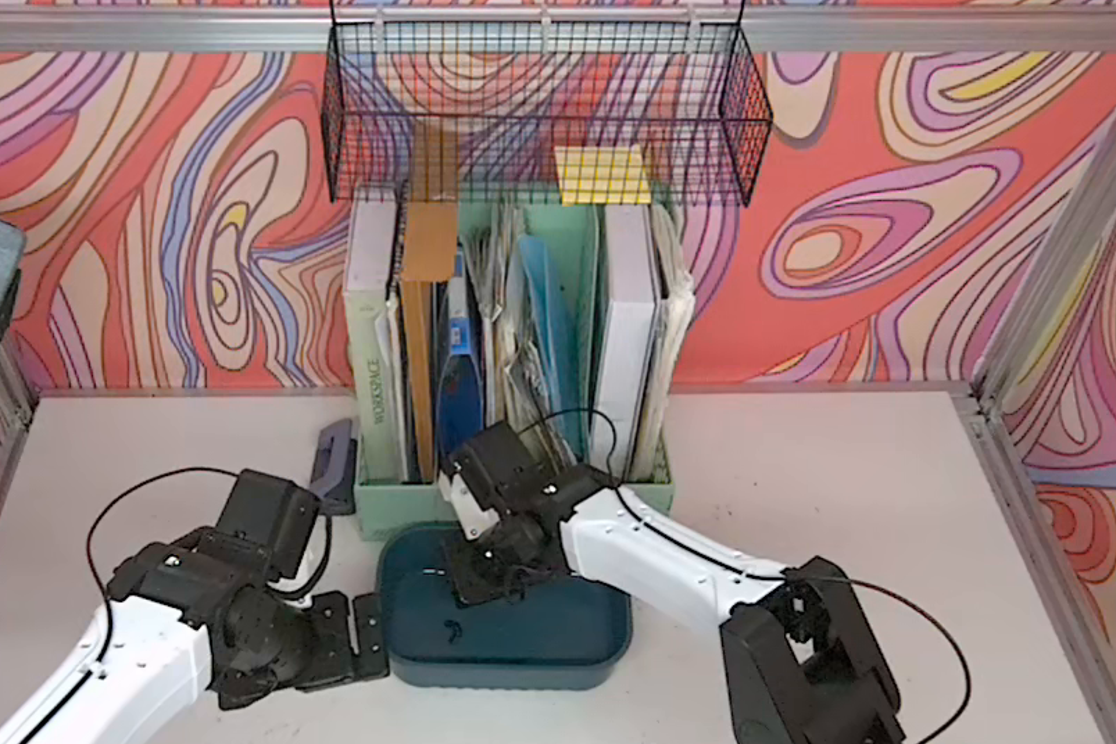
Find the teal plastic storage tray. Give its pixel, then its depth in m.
(547, 629), 1.013 m
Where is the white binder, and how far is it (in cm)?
(623, 347), 97.1 cm
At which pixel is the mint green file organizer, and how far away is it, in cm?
(465, 317), 98.2 cm
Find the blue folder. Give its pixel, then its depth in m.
(461, 392), 0.978 m
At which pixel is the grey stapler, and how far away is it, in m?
(335, 483), 1.078 m
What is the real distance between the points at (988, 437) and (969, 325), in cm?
13.9
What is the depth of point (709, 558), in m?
0.684
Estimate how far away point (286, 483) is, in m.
0.669
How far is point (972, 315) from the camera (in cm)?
119.6
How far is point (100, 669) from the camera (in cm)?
52.7
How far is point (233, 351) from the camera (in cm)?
121.7
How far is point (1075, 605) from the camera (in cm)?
109.4
